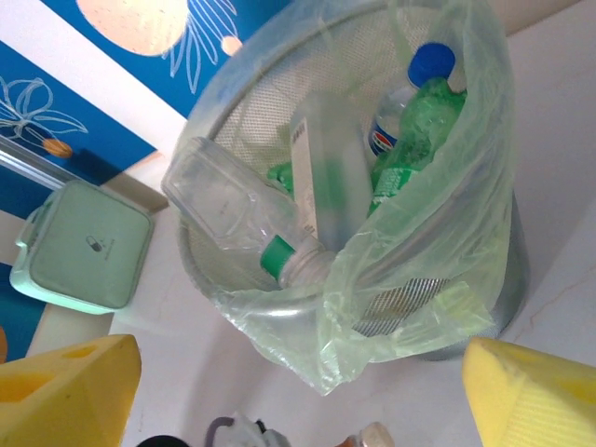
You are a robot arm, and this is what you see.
### Where do I need to move, side to side and up and down, to be pointing at the green bottle at 424,121?
Options: 8.4 centimetres right; 2.3 centimetres up | 8.4 centimetres left; 2.3 centimetres up | 8.4 centimetres left; 2.3 centimetres down | 8.4 centimetres right; 2.3 centimetres down
8.4 centimetres right; 2.3 centimetres up

### Along the gripper's forward direction, how far do the fingertips have left to the green bottle at 424,121?
Options: 8.9 centimetres | 2.0 centimetres | 18.5 centimetres | 4.2 centimetres
18.5 centimetres

